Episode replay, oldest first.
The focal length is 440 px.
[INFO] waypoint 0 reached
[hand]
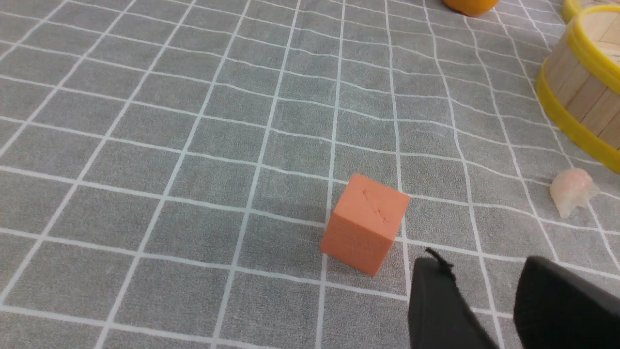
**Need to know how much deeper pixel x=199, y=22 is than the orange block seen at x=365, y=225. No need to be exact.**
About 0.17 m further away.

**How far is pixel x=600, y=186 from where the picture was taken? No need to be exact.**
Maybe 0.35 m.

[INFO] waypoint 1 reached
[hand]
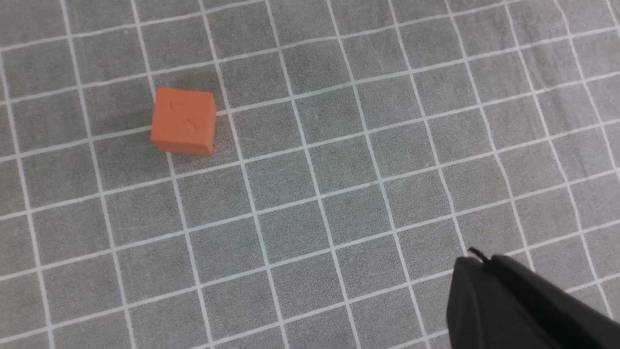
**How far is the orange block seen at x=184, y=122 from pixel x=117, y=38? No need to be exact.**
approx 0.10 m

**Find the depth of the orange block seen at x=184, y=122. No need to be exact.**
Depth: 0.28 m.

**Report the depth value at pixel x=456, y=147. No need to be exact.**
Pixel x=456, y=147 sits about 0.34 m away.

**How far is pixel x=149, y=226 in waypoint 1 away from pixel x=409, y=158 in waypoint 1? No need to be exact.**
Just about 0.20 m.

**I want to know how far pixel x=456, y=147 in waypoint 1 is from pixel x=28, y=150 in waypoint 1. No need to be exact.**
About 0.31 m, straight-line.

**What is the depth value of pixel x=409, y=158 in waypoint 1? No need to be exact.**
Roughly 0.34 m.

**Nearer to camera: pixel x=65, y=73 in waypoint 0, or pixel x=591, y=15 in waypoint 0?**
Should be pixel x=65, y=73 in waypoint 0.

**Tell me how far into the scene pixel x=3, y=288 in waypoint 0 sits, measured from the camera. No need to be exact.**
About 0.19 m.

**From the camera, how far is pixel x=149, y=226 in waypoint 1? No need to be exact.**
About 0.30 m from the camera.

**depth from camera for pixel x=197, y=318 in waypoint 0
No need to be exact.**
Estimated at 0.20 m.

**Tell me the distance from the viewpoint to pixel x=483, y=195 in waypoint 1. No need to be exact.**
Approximately 0.34 m.

